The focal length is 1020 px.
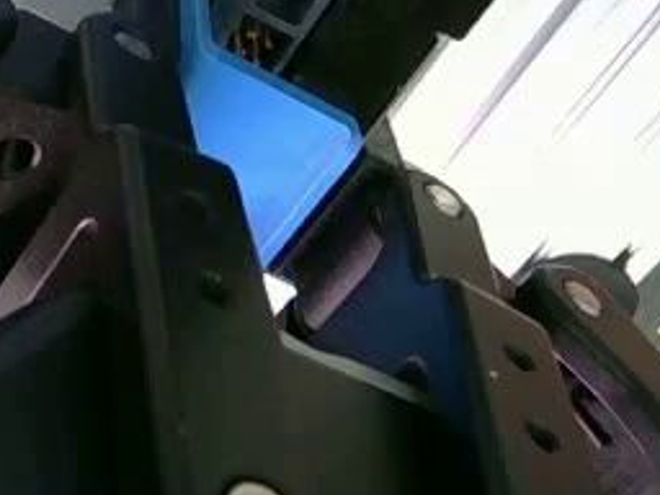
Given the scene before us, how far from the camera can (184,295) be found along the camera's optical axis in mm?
80

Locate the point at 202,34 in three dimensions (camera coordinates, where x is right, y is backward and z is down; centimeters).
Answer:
(-1.6, -12.3, -2.6)

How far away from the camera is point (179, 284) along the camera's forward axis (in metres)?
0.08

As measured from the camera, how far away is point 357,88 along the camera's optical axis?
0.13 m

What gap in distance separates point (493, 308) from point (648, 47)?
0.41 metres

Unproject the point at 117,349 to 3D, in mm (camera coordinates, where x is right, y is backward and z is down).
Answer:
(-16, -78, 8)

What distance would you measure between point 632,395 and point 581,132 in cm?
41.5

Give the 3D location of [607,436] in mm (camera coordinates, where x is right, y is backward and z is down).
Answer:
(28, -116, 19)

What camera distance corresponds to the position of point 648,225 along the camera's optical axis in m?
0.56

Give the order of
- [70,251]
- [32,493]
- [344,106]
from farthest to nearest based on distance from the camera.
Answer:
1. [344,106]
2. [70,251]
3. [32,493]

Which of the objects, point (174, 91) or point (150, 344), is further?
point (174, 91)

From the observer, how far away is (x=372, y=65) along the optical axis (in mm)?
130

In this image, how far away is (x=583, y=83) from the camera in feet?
1.63

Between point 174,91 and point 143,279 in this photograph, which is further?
point 174,91

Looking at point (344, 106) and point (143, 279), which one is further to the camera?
point (344, 106)

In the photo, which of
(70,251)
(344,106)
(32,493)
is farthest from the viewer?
(344,106)

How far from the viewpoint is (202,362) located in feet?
0.25

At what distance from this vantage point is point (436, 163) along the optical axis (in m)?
0.51

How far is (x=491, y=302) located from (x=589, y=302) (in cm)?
2.5

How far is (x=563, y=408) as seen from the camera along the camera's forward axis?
9.7 centimetres
